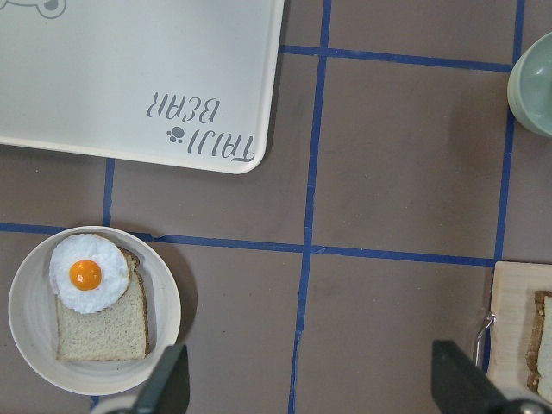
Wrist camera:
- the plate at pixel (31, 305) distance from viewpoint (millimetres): 471
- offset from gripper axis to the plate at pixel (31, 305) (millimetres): left: 306; down: 88
